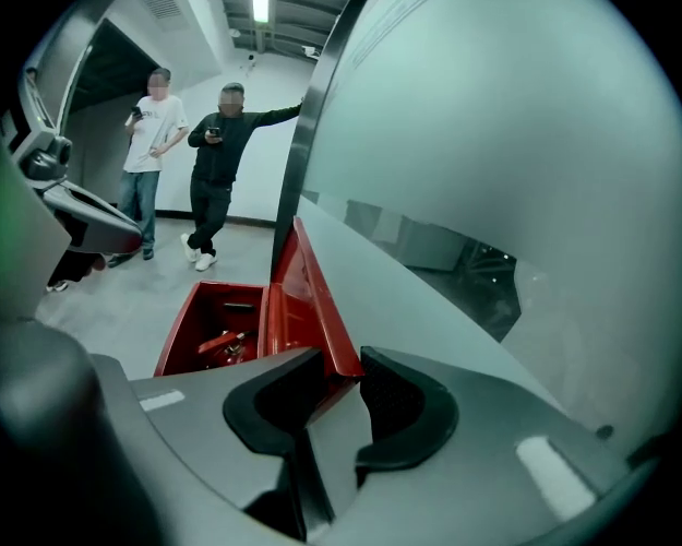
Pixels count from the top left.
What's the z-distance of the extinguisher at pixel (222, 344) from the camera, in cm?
I'd say 30.1 cm.
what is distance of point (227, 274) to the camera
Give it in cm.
131.8 cm from the camera.
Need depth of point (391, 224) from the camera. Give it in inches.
It's roughly 6.2 in from the lens.
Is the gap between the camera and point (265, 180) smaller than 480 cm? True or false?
True
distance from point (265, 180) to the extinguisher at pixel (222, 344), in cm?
It's about 298.1 cm.
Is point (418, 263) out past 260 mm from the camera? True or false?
False
